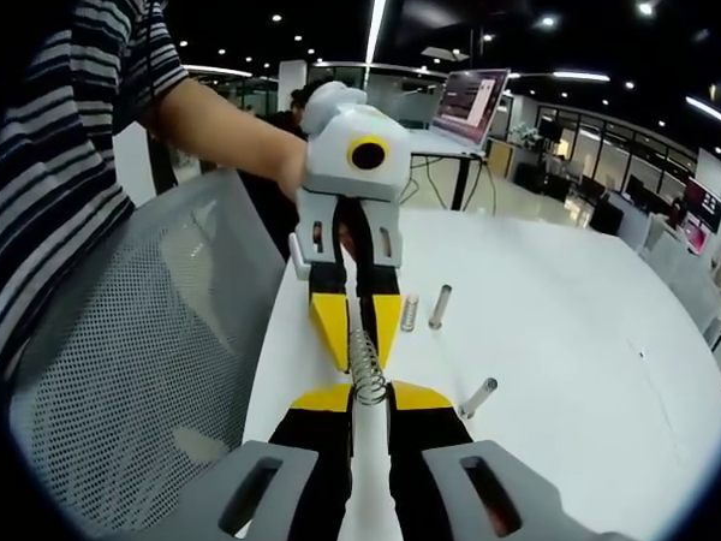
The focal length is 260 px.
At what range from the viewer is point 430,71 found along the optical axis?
4.187m

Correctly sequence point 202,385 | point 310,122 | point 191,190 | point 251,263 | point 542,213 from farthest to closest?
1. point 542,213
2. point 251,263
3. point 191,190
4. point 202,385
5. point 310,122

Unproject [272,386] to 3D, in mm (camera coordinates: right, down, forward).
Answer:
(-85, 111, 217)

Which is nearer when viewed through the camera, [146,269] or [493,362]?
[146,269]

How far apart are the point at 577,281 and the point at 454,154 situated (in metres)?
0.396

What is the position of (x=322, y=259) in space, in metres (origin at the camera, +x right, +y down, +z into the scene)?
(-0.025, -0.008, 0.165)

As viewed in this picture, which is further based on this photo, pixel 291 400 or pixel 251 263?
pixel 251 263

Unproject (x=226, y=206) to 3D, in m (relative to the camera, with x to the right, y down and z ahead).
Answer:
(-0.169, -0.082, 0.284)

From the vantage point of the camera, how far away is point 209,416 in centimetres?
18.0

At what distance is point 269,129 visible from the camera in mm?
225

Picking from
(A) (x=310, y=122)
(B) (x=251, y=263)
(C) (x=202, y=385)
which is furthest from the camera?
(B) (x=251, y=263)

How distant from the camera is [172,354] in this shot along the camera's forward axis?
172mm

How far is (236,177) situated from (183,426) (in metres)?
0.303

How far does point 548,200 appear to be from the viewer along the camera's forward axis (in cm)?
389.0

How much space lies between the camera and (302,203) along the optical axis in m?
0.178

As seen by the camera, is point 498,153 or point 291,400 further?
point 498,153

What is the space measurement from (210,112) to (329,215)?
0.652 feet

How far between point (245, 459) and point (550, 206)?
16.743 ft

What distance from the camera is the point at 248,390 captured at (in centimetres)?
23.5

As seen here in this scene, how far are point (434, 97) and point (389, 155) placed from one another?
5945 mm

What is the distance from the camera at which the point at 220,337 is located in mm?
231

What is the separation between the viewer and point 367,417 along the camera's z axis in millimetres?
198

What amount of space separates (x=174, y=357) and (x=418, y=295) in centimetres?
29.6
